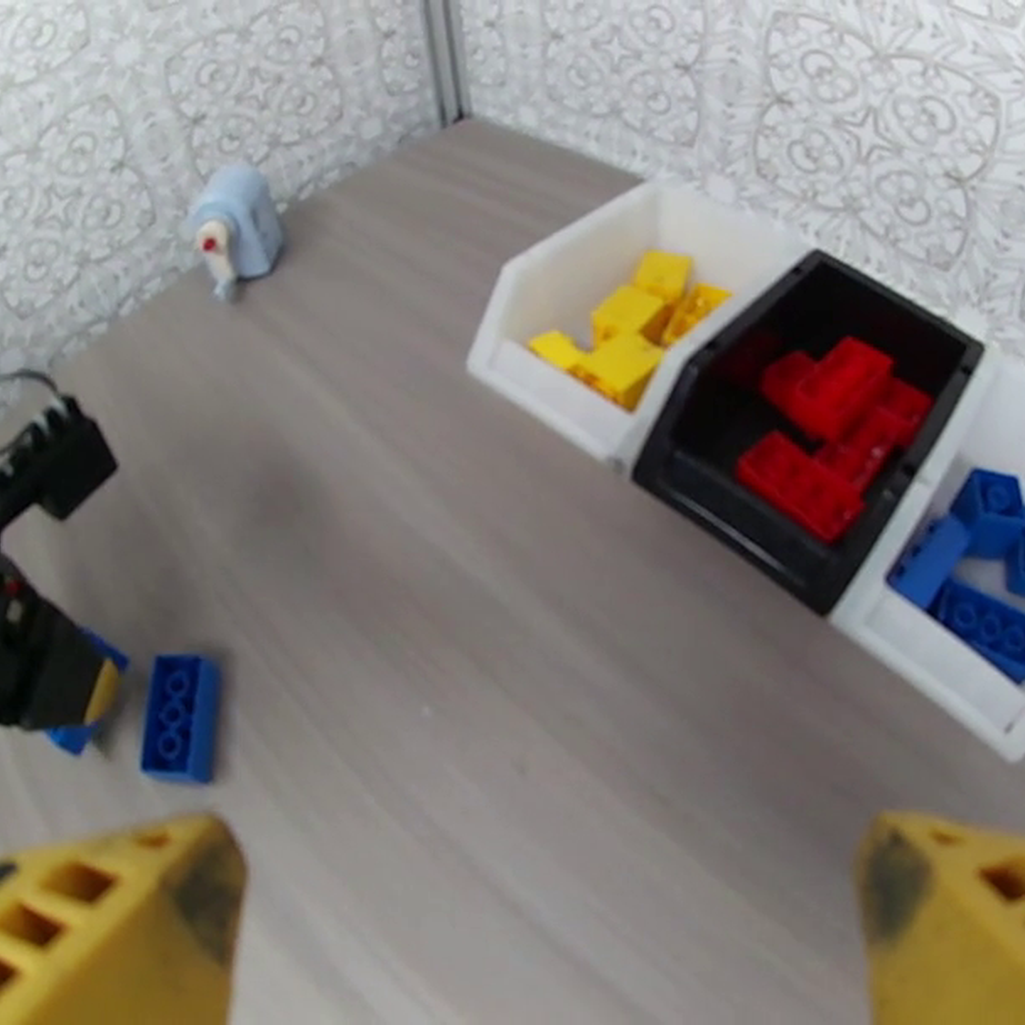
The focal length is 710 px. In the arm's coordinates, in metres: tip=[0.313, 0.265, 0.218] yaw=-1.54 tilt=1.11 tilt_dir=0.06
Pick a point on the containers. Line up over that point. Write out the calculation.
Containers: at (727, 501)
Spot straight below the gripper: (593, 928)
Error right in the picture ≈ 0.069 m
Error up in the picture ≈ 0.185 m
Picture right, in the arm's axes = (cos(yaw), sin(yaw)) = (cos(-1.54), sin(-1.54)) = (0.031, -1.000)
Picture up, in the arm's axes = (-sin(yaw), cos(yaw)) = (1.000, 0.031)
Move = error right × picture right + error up × picture up = 0.069 × (0.031, -1.000) + 0.185 × (1.000, 0.031) = (0.187, -0.063) m
Target = tip + move = (0.313, 0.265) + (0.187, -0.063) = (0.500, 0.202) m
Length of the move = √(0.187² + (-0.063)²) = 0.197 m
Lined up to begin with (within 0.02 m)? 0.197 ≥ 0.02, so no
